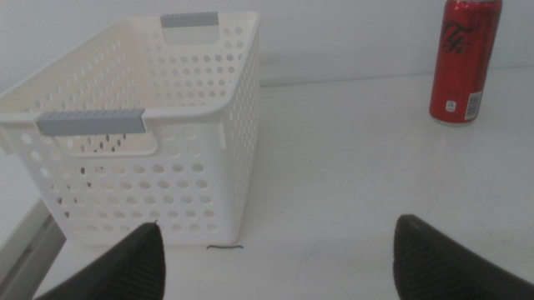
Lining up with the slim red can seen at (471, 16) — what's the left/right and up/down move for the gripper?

Right by 0.20 m, up by 0.06 m.

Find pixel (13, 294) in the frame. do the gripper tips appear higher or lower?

Higher.

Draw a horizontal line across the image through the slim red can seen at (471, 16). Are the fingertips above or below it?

Below.

